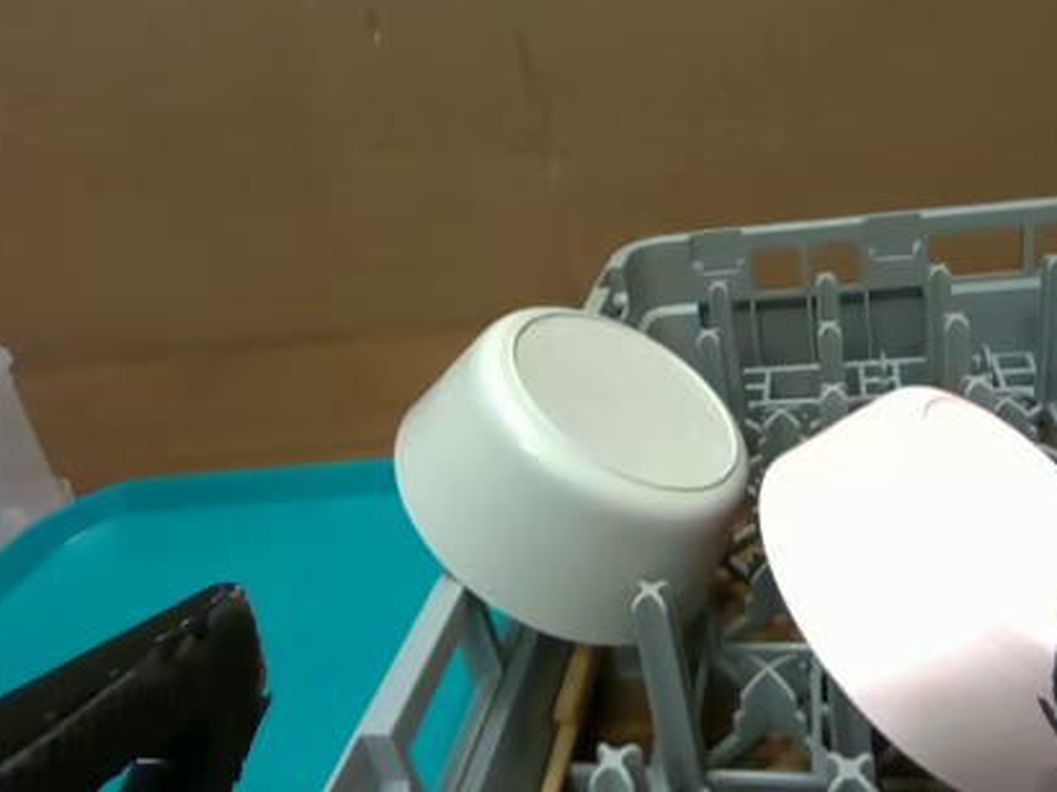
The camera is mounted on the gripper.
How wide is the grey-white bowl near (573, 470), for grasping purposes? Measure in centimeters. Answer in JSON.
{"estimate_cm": 10.2}
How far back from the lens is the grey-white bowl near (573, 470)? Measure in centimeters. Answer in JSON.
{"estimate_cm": 23.0}
